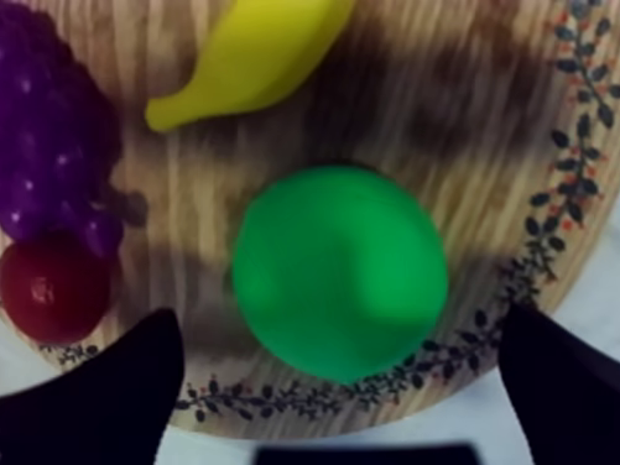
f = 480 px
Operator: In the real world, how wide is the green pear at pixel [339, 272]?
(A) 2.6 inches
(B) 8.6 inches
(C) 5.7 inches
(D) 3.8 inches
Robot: A
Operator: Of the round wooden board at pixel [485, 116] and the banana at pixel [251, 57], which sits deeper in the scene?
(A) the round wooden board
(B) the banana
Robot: A
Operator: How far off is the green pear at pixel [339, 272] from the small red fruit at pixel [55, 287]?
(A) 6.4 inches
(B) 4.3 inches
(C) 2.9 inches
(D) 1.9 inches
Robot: B
